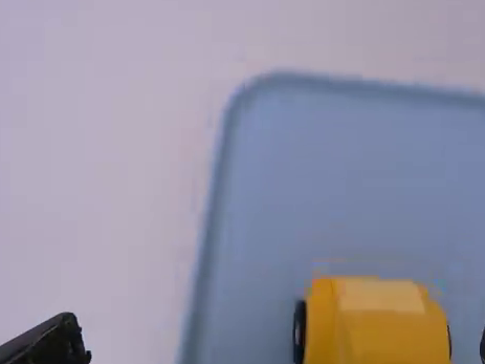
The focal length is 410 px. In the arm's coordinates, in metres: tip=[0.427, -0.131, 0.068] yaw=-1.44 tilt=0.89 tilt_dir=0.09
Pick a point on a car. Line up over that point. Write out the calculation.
Car: at (382, 357)
Spot straight below the gripper: (272, 354)
Error right in the picture ~ 0.035 m
Error up in the picture ~ -0.004 m
Picture right, in the arm's axes = (cos(yaw), sin(yaw)) = (cos(-1.44), sin(-1.44)) = (0.130, -0.991)
Picture up, in the arm's axes = (-sin(yaw), cos(yaw)) = (0.991, 0.130)
Move = error right * picture right + error up * picture up = 0.035 * (0.130, -0.991) + (-0.004) * (0.991, 0.130) = (0.001, -0.035) m
Goal = tip + move = (0.427, -0.131) + (0.001, -0.035) = (0.428, -0.166) m
Distance to move = sqrt(0.001**2 + (-0.035)**2) = 0.035 m
Lined up already (within 0.02 m)? 0.035 >= 0.02, so no
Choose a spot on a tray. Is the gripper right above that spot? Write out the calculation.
Tray: at (364, 168)
Spot straight below the gripper: (272, 354)
Error right in the picture ~ 0.050 m
Error up in the picture ~ 0.094 m
Picture right, in the arm's axes = (cos(yaw), sin(yaw)) = (cos(-1.44), sin(-1.44)) = (0.130, -0.991)
Picture up, in the arm's axes = (-sin(yaw), cos(yaw)) = (0.991, 0.130)
Move = error right * picture right + error up * picture up = 0.050 * (0.130, -0.991) + 0.094 * (0.991, 0.130) = (0.100, -0.037) m
Goal = tip + move = (0.427, -0.131) + (0.100, -0.037) = (0.527, -0.168) m
Distance to move = sqrt(0.100**2 + (-0.037)**2) = 0.107 m
Lined up (within 0.02 m)? 0.107 >= 0.02, so no
